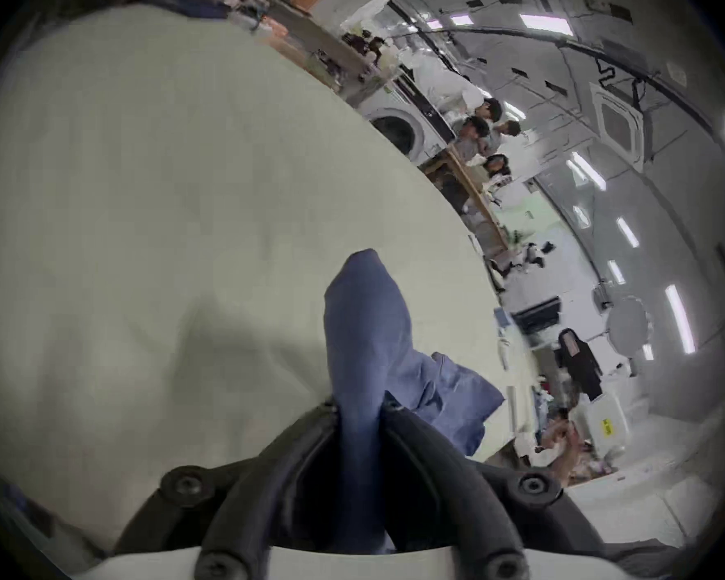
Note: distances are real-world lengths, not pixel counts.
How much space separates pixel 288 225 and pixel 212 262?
0.104 metres

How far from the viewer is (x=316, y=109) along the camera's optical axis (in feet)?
1.498

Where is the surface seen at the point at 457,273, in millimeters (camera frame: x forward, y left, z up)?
(681, -294, 50)

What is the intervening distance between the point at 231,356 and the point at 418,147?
160.8 centimetres

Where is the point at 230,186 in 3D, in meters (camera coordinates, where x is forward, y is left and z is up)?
(0.202, 0.136, 0.107)

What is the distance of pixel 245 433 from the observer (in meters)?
0.136

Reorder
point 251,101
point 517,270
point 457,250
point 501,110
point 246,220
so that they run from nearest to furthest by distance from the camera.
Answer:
point 246,220, point 251,101, point 457,250, point 501,110, point 517,270

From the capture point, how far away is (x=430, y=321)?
0.414 meters

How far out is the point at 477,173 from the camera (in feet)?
6.022

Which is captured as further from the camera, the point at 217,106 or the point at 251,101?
the point at 251,101

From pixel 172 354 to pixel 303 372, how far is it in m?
0.110

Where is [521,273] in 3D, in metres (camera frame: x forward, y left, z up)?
(3.865, -3.094, 0.309)

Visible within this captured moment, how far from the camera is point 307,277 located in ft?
0.788

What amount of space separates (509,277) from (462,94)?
373.1cm

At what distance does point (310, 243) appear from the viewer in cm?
26.2

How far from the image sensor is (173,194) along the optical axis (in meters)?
0.151

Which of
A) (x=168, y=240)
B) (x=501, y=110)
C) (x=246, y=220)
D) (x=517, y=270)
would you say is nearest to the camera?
(x=168, y=240)

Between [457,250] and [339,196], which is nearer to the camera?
[339,196]

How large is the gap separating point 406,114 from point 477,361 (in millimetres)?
1364

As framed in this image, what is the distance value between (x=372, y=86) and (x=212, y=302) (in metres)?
1.523

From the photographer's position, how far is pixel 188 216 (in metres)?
0.159

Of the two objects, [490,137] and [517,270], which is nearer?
[490,137]

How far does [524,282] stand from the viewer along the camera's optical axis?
4.171m
